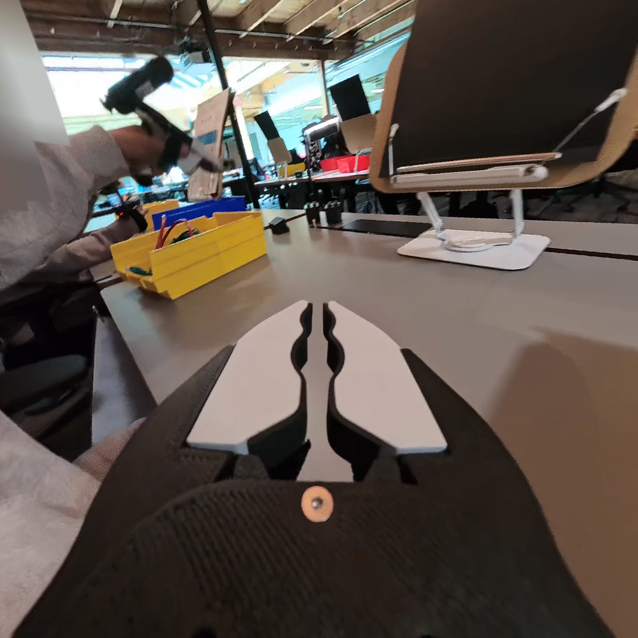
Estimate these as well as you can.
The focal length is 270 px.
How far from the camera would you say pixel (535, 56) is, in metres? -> 0.327 metres or so.
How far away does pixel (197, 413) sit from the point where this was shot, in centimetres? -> The depth is 7.2 centimetres.
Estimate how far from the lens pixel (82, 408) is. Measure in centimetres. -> It's 124.9 centimetres away.
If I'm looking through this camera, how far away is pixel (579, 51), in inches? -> That's 11.8 inches.
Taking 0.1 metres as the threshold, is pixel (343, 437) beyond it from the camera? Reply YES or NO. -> NO
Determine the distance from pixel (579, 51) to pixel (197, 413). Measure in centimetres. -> Around 51.4 centimetres, point to point.
